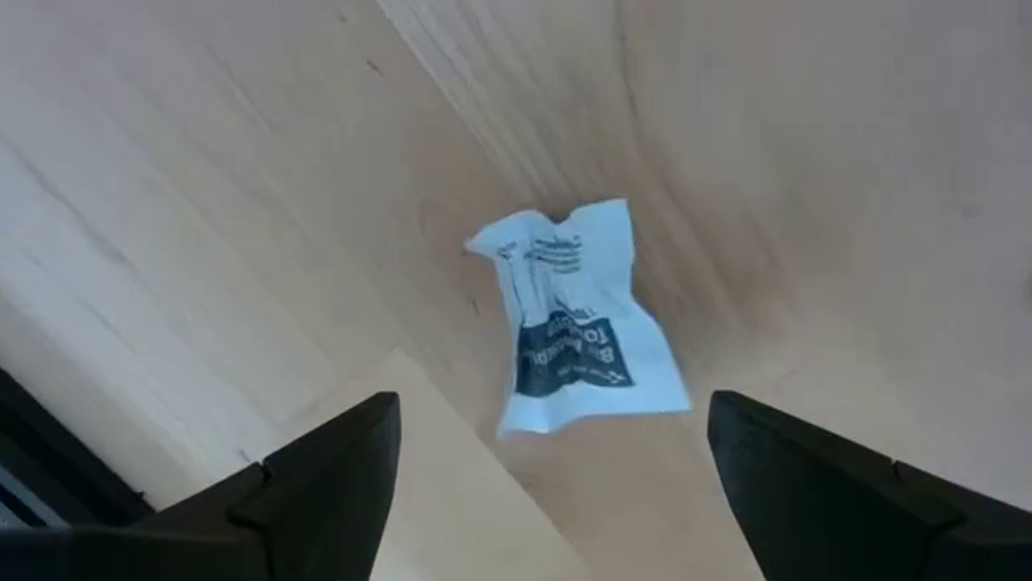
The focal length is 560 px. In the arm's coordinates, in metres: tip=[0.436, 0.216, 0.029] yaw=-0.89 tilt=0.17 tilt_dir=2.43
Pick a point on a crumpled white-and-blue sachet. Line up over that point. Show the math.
Crumpled white-and-blue sachet: pixel (574, 325)
Spot straight below the gripper: (559, 366)
Offset right in the picture ≈ 0.003 m
Offset up in the picture ≈ 0.010 m
Picture right, in the arm's axes = (cos(yaw), sin(yaw)) = (cos(-0.89), sin(-0.89)) = (0.629, -0.777)
Picture up, in the arm's axes = (-sin(yaw), cos(yaw)) = (0.777, 0.629)
Move = offset right * picture right + offset up * picture up = 0.003 * (0.629, -0.777) + 0.010 * (0.777, 0.629) = (0.010, 0.004) m
New position = tip + move = (0.436, 0.216) + (0.010, 0.004) = (0.446, 0.220) m
Distance to move = sqrt(0.010^2 + 0.004^2) = 0.011 m
Lined up already (within 0.02 m)? 0.011 < 0.02, so yes
